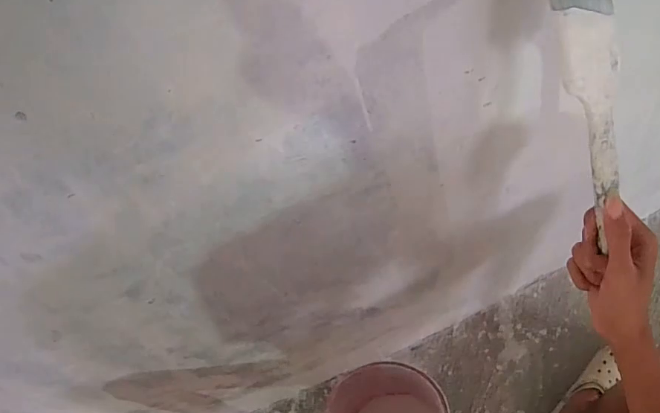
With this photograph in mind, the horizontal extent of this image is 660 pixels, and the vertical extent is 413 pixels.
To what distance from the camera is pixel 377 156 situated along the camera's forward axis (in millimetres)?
387

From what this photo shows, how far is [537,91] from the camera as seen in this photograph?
1.268 feet

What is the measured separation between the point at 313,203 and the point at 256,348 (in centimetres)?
31.0

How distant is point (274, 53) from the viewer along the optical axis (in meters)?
0.265

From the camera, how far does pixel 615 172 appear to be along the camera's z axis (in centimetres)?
28.1

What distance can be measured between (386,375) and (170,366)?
0.991 feet

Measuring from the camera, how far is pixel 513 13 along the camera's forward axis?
0.298m

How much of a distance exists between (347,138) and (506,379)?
709 millimetres

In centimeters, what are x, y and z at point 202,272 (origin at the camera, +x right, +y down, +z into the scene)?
(-12.3, 6.2, 42.5)

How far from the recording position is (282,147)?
33.5 centimetres

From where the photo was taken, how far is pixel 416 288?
0.659 metres

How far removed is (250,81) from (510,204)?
395mm

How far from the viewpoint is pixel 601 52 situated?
240 mm

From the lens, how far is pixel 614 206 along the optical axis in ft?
0.932

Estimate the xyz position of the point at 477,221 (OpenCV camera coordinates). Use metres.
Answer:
(0.183, 0.019, 0.553)

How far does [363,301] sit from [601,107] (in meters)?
0.440

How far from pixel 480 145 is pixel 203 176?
0.261 meters

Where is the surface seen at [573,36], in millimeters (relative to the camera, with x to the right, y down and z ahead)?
(143, -103, 233)
